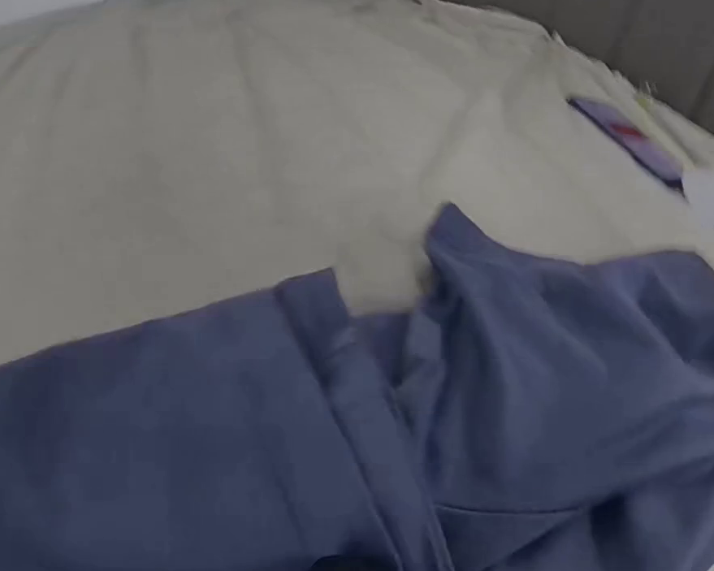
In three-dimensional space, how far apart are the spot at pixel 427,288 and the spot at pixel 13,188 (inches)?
Looks like 9 in.
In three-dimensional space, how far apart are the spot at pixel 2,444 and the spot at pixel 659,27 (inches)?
Looks like 30 in.
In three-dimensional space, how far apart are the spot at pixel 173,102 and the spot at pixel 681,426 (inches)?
Looks like 14 in.
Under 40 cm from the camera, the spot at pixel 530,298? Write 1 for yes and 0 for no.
1
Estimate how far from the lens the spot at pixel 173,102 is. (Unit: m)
Depth: 0.31 m.
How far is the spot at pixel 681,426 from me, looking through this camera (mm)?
Close to 149 mm.
